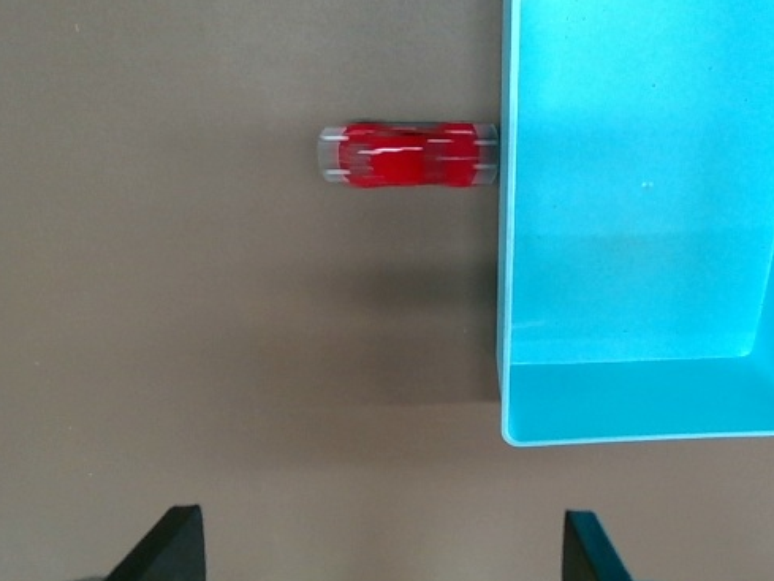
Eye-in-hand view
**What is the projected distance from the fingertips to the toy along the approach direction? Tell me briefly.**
The along-axis distance from the fingertips to the toy works out to 27 centimetres.

